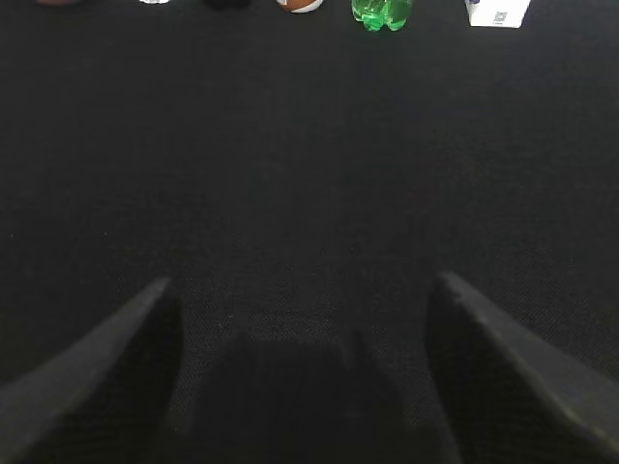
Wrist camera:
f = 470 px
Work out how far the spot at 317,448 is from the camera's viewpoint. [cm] 17.5 cm
